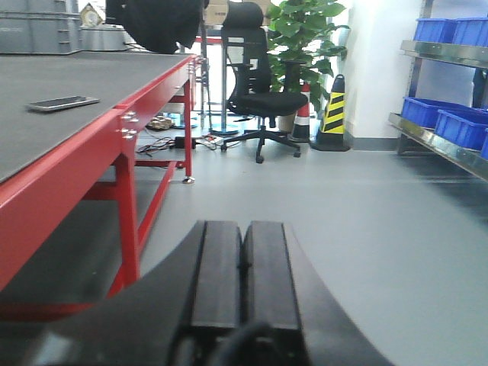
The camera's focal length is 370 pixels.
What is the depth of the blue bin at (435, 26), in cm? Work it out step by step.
True size ≈ 14.5 cm
Endpoints: (434, 41), (436, 18)
Size in pixels = sqrt((436 - 434)^2 + (41 - 18)^2) = 23 px
Distance from the camera = focal length * true size / size in pixels = 370 * 14.5 / 23 = 233.3 cm
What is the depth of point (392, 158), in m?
3.018
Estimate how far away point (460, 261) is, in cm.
170.6
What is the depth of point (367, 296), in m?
1.471
